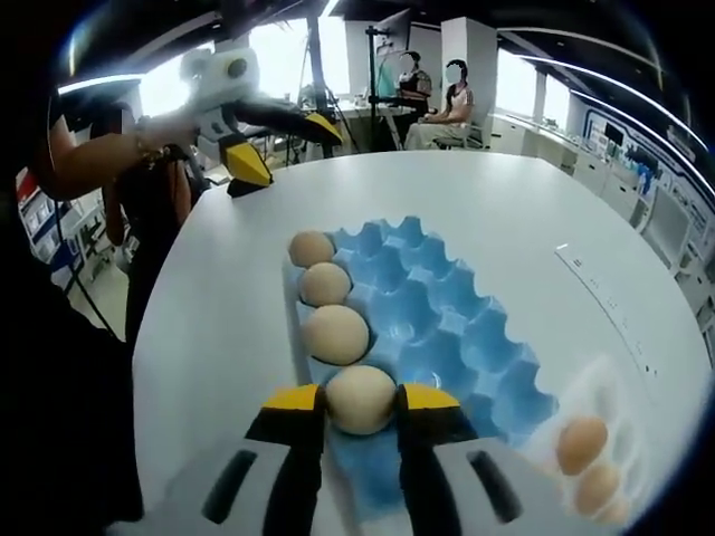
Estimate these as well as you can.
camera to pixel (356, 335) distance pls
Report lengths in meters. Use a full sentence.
Pixel (356, 335) sits 0.139 m from the camera.

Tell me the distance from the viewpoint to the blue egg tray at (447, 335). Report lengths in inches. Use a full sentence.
From the lens, the blue egg tray at (447, 335) is about 5.6 in away.

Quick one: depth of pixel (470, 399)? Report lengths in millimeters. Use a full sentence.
In camera coordinates, pixel (470, 399) has a depth of 116 mm.

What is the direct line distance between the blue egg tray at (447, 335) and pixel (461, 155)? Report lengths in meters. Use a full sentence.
Taking depth into account, the blue egg tray at (447, 335) and pixel (461, 155) are 0.595 m apart.

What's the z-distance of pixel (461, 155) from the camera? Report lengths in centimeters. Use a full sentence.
In camera coordinates, pixel (461, 155) has a depth of 55.0 cm.

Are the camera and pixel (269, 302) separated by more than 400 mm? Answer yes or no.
no

